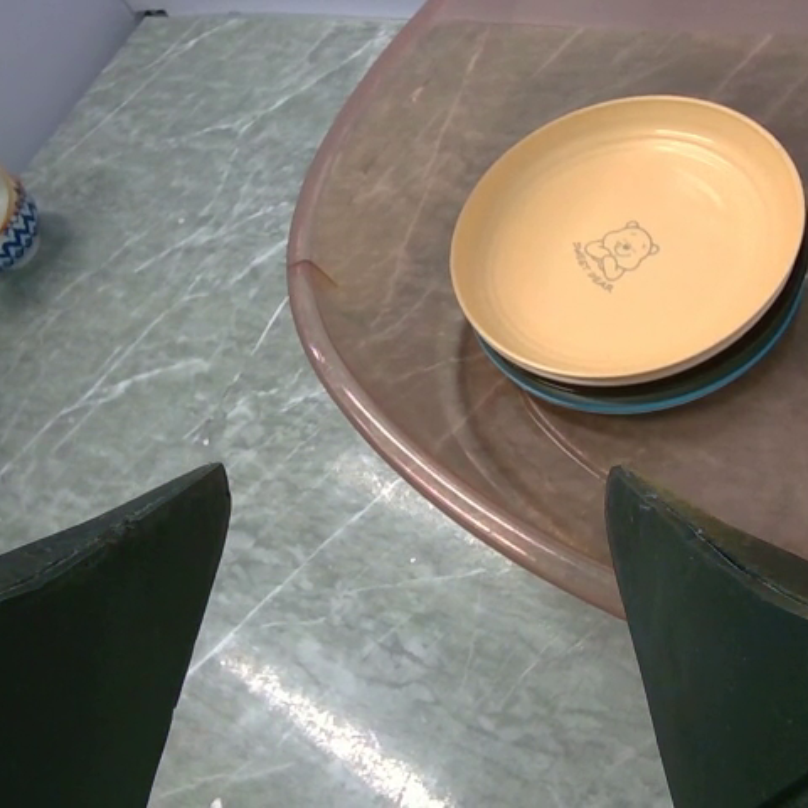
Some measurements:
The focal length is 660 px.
the depth move for the round yellow plate at (628, 238) to reach the bin at (374, 404), relative to the camera, is closer
Carrying the bin at (374, 404) to the darker dish at (628, 404) means a horizontal move to the right in the frame.
Horizontal move in the image needed to bring the bin at (374, 404) to the round yellow plate at (628, 238): right.
Looking at the image, the round yellow plate at (628, 238) is positioned relative to the bin at (374, 404) in this vertical direction: up.
